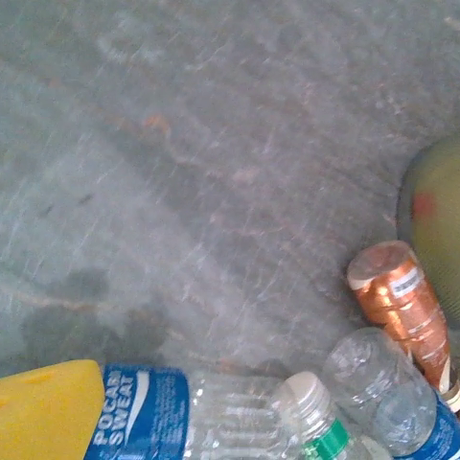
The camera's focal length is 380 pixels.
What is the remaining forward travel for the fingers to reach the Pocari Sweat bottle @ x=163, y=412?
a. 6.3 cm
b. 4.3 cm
a

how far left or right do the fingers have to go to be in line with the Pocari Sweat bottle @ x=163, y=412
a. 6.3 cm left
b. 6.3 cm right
a

